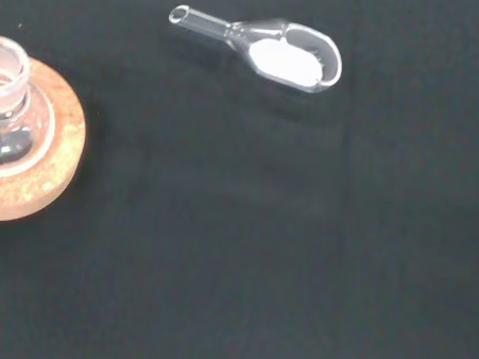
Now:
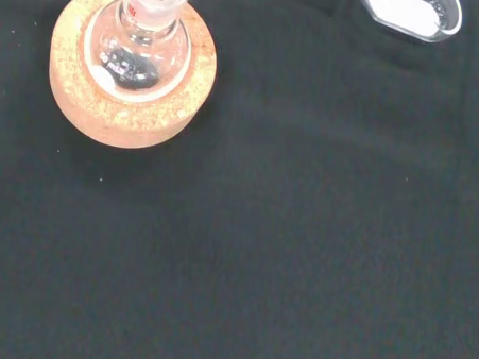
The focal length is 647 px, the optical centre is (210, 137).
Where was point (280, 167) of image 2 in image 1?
[160, 228]
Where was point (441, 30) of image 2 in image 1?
[320, 82]
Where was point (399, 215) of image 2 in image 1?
[282, 268]
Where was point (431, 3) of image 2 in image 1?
[313, 54]
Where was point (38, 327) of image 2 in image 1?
out of view
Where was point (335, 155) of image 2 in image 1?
[216, 212]
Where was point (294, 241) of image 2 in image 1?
[174, 304]
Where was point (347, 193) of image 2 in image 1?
[229, 250]
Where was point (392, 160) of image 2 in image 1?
[275, 214]
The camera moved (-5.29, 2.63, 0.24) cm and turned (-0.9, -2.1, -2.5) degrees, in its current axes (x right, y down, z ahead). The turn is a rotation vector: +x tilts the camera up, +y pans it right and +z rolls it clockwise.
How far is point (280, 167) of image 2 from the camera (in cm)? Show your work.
Match in image 1: (160, 228)
Lens distortion: small
Without the rotation = (160, 228) rotated by (0.9, 2.1, 2.5) degrees = (180, 216)
Shift in x = 180 - 280 = -100 px
Pixels from centre = 180 - 210 = -30 px
Depth = (focal length * move right - pixels from centre * move ahead) / shift = (647 * (-5.29) - (-30) * 0.24) / (-100) = (-3422.63 - (-7.2)) / (-100) = -3415.43 / (-100) = 34.2 cm
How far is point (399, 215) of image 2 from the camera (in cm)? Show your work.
Match in image 1: (282, 268)
Lens distortion: small
Without the rotation = (282, 268) rotated by (0.9, 2.1, 2.5) degrees = (300, 262)
Shift in x = 300 - 399 = -99 px
Pixels from centre = 300 - 210 = 90 px
Depth = (focal length * move right - pixels from centre * move ahead) / shift = (647 * (-5.29) - 90 * 0.24) / (-99) = (-3422.63 - 21.6) / (-99) = -3444.23 / (-99) = 34.8 cm
